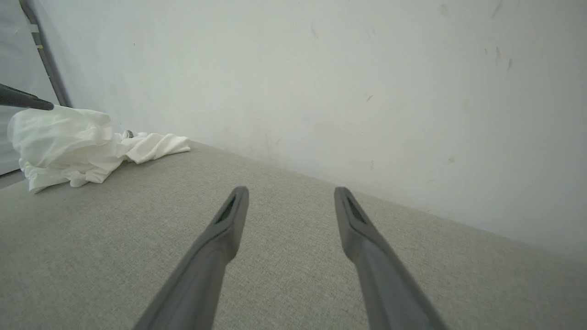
Compare the depth of the pale wall at 367,82 and pixel 268,264; which is closer to the camera? -> pixel 268,264
So how far away from us is pixel 421,129 in this picture, in centimeters? Leave out the unit. -> 37.2
Please report the distance between the lens and pixel 207,68. (in centimeters) Leave out the unit. -> 58.1
What is the distance between the camera and the garment at 78,144, in centimeters? Leave out the unit. -> 31.7
Find the depth of pixel 252,39. (in centimeters) Leave out the unit. -> 47.5
